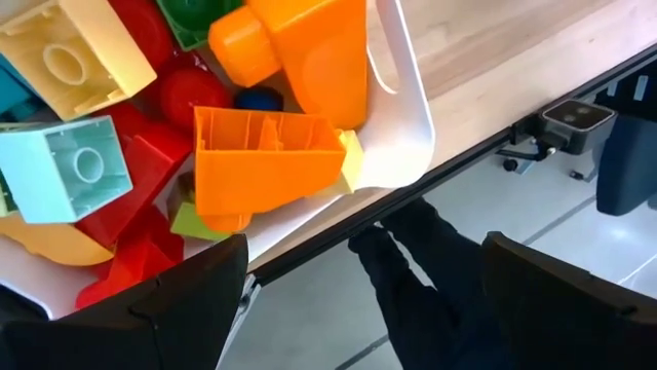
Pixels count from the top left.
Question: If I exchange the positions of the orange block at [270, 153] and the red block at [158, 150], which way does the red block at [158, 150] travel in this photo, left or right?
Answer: Right

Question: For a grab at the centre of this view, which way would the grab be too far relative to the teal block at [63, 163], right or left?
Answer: Right

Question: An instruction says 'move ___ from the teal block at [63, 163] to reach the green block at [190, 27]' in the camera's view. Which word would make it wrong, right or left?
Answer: Left

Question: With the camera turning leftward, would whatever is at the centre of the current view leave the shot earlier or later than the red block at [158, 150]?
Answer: Earlier

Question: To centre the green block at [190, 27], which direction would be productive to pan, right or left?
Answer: Left

